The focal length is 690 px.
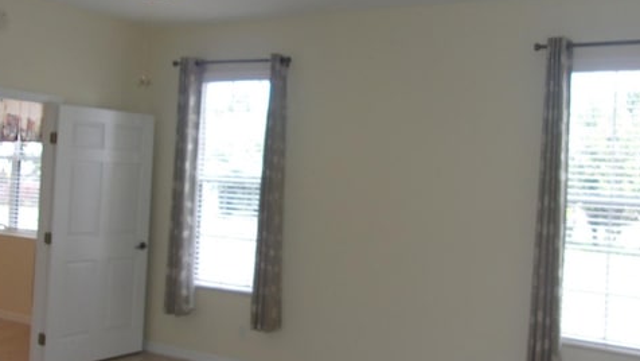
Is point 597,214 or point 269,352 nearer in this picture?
point 597,214

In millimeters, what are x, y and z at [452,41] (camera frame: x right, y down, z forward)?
(894, -939, 4577)

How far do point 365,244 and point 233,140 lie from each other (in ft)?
4.65

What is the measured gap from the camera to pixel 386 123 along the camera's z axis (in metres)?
4.83

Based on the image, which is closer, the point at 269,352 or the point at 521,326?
the point at 521,326

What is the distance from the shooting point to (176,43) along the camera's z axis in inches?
231

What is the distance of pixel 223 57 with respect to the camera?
559 cm

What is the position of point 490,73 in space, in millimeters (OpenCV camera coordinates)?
(1115, -701, 4442)

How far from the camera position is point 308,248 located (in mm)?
5140

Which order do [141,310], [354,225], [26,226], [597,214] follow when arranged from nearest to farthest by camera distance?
[597,214] < [354,225] < [141,310] < [26,226]

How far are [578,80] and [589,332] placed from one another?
60.6 inches

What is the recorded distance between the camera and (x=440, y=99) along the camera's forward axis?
4.61 metres

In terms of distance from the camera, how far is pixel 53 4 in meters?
5.24

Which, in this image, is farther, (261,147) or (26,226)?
(26,226)

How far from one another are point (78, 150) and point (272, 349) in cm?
212

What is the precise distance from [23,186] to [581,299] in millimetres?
5323

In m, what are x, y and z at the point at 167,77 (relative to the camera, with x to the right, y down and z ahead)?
(-1.31, -0.88, 5.92)

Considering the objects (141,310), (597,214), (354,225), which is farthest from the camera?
(141,310)

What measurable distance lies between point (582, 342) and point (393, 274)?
4.30 ft

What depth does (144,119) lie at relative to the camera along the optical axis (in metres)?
5.77

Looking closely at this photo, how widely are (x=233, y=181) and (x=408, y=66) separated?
1.71 meters

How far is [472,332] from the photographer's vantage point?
177 inches

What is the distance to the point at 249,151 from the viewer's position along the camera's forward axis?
5.43 meters
